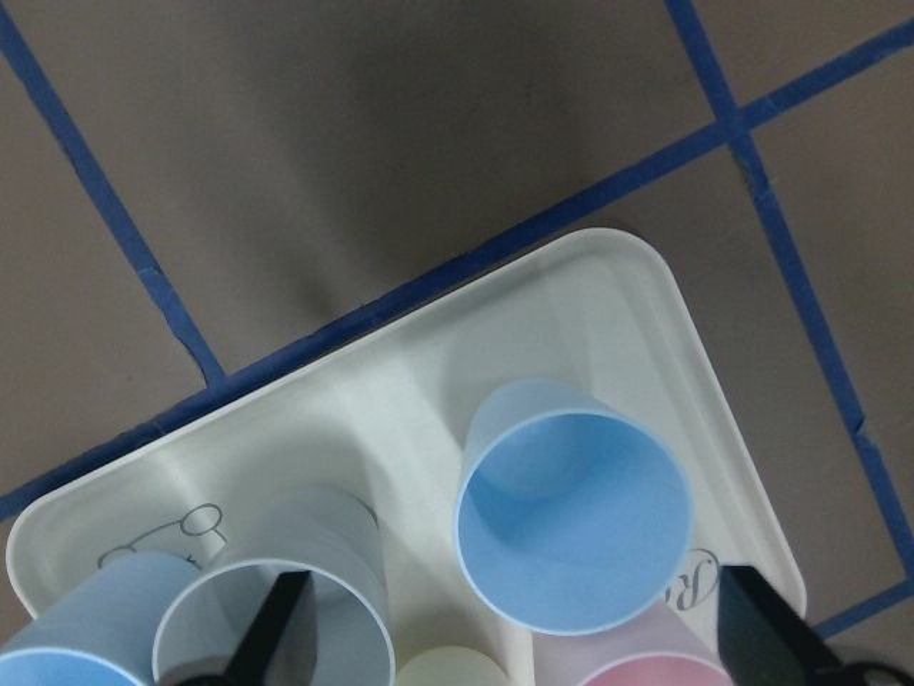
Is the fingertip distance to the pale blue IKEA cup at (573, 520) shorter than 6 centimeters? Answer in JSON.
Answer: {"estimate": false}
